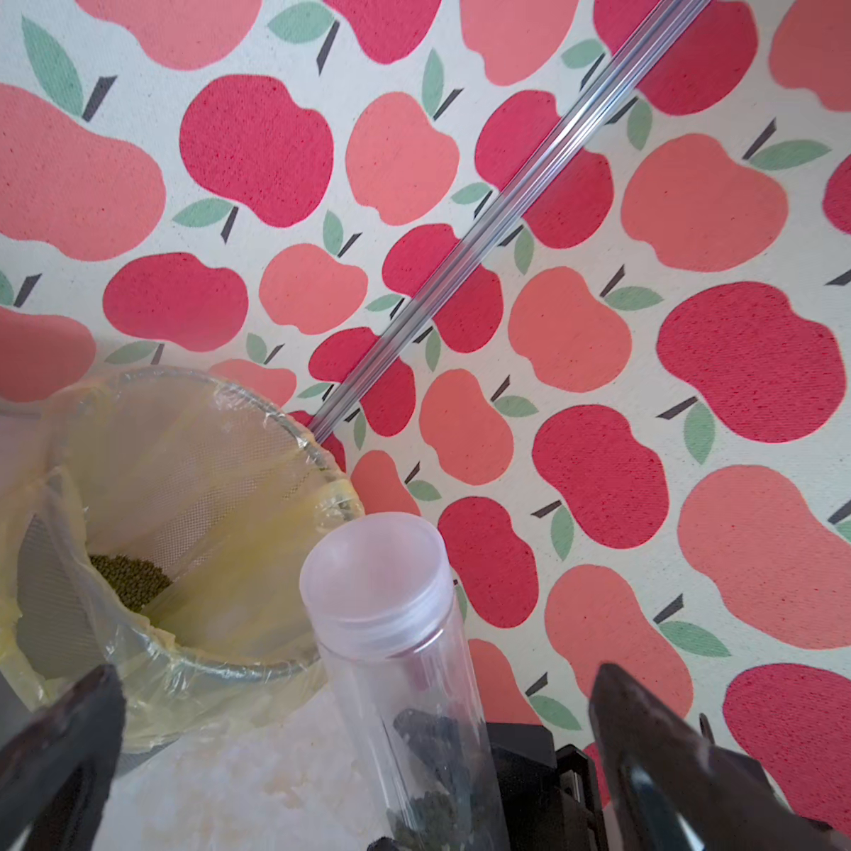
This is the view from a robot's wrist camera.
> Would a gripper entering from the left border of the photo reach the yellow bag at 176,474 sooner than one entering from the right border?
Yes.
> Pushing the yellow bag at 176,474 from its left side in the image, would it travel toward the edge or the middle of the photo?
The middle.
